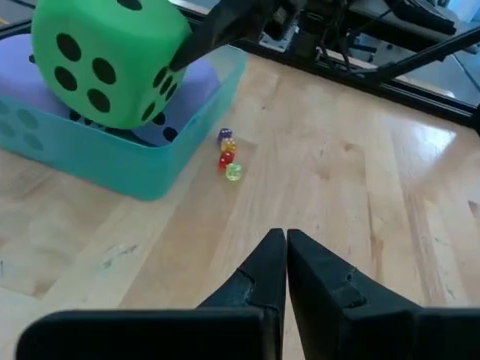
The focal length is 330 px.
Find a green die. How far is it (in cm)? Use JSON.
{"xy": [107, 41], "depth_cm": 19.7}
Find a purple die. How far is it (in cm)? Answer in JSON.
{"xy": [200, 81], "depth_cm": 31.2}
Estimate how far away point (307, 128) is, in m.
0.46
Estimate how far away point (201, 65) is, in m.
0.33
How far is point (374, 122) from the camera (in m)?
0.52
